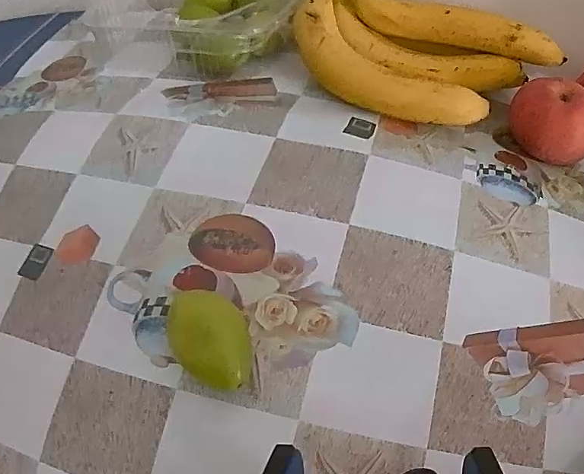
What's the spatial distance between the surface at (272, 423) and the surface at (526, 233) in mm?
Approximately 202 millimetres.
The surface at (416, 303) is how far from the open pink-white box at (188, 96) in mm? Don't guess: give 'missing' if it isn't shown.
missing
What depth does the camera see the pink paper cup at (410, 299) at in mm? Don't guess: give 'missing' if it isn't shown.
missing
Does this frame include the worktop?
Yes.
